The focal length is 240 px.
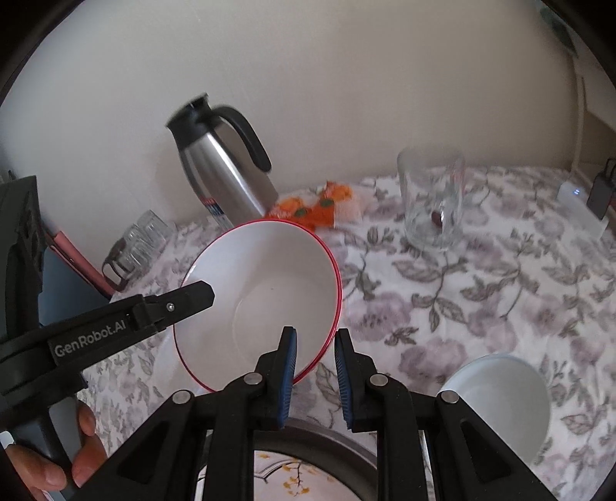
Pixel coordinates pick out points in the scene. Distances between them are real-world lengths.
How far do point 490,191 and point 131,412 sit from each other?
2.441 ft

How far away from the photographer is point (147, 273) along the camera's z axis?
536mm

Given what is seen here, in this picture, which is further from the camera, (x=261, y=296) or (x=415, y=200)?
(x=415, y=200)

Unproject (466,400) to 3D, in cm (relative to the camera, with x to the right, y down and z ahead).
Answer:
(13.1, 11.0, 14.7)

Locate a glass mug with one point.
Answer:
(433, 200)

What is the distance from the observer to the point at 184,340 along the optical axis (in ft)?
0.469

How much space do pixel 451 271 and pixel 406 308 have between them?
0.241 feet

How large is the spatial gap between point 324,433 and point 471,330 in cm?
17.7

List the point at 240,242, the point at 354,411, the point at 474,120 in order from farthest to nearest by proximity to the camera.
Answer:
the point at 474,120 → the point at 240,242 → the point at 354,411

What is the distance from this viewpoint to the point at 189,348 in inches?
5.61

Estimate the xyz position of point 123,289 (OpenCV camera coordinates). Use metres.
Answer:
(-0.563, 0.052, 0.539)

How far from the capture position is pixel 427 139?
356mm

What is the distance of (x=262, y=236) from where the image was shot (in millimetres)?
164

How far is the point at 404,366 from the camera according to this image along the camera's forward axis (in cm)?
21.2

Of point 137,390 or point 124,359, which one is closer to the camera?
point 137,390

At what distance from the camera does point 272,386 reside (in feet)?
0.253

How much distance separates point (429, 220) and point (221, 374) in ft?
0.838

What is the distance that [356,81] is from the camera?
0.994ft
